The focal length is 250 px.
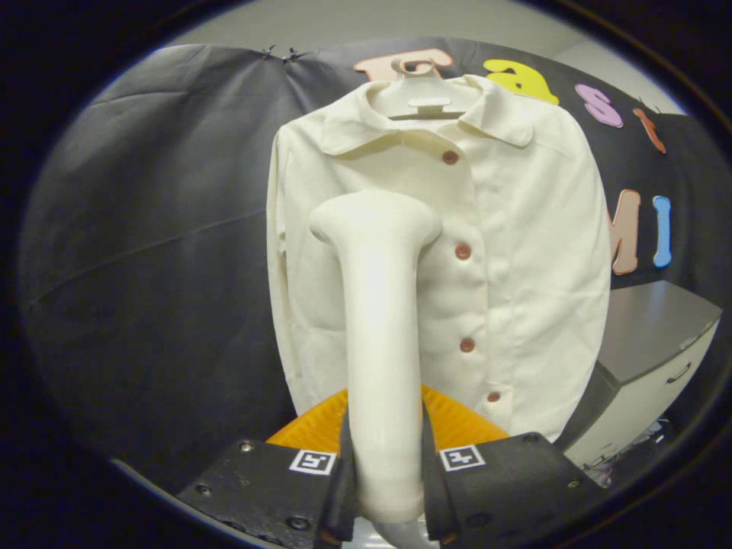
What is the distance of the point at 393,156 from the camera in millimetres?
223

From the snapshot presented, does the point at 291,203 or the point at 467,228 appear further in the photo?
the point at 291,203

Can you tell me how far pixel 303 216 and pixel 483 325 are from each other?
228 mm

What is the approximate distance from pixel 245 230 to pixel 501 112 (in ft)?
1.463

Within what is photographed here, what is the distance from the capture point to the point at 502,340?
0.709ft

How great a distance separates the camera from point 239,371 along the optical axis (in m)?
0.371

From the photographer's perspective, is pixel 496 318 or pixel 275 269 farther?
pixel 275 269

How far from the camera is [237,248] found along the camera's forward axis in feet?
1.340

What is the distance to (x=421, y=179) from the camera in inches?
8.77

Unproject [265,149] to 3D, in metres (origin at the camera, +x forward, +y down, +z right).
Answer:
(0.455, -0.317, -0.228)

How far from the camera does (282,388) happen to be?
41.1cm

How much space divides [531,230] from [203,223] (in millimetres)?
481

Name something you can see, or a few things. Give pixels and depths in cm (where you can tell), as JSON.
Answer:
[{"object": "steamer", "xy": [380, 335]}, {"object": "shirt", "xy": [441, 252], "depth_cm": 22.3}]

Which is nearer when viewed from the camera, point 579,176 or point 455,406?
point 455,406

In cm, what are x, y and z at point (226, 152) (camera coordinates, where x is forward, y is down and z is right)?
(39.6, -28.6, -29.2)

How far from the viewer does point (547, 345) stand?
20.3 cm

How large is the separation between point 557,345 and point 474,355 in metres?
0.097

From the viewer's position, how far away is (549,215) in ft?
0.625
